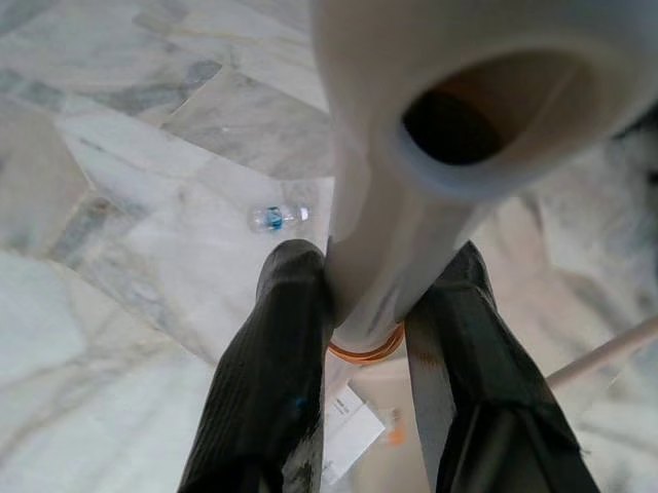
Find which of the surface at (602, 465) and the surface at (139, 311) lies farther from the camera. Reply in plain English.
Between the surface at (602, 465) and the surface at (139, 311), the more distant from the lens is the surface at (602, 465).
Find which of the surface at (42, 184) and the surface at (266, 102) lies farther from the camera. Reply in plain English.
Between the surface at (42, 184) and the surface at (266, 102), the more distant from the lens is the surface at (266, 102).
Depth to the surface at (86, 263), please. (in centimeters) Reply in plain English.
The camera is separated from the surface at (86, 263) by 74.7 cm.
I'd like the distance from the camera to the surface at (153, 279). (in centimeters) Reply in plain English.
The camera sees the surface at (153, 279) at a depth of 76.7 cm.
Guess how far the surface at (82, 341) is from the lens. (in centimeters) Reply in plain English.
The camera is separated from the surface at (82, 341) by 68.3 cm.
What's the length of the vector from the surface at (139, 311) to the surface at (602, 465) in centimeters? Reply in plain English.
The real-world distance between the surface at (139, 311) and the surface at (602, 465) is approximately 96.4 cm.
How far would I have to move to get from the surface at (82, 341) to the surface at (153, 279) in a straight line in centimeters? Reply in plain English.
distance from the surface at (82, 341) to the surface at (153, 279) is roughly 15.0 cm
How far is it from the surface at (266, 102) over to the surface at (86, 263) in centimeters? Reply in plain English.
The straight-line distance between the surface at (266, 102) and the surface at (86, 263) is 58.4 cm.
